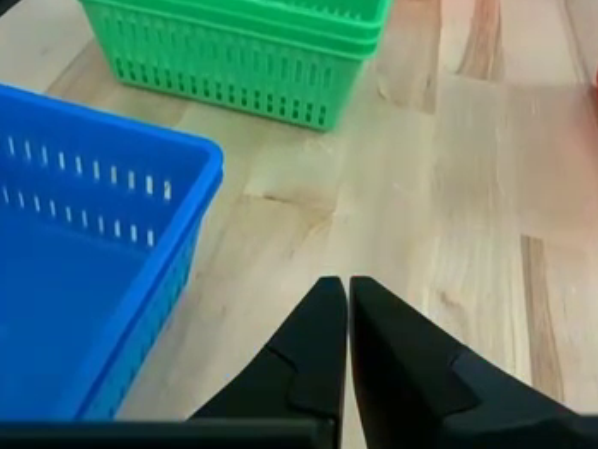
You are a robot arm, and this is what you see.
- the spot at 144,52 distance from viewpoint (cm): 28.4
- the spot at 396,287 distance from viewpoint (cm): 23.8
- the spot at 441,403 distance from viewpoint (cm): 6.1
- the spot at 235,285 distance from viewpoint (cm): 23.1
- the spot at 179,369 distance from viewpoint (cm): 20.4
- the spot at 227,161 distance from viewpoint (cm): 27.9
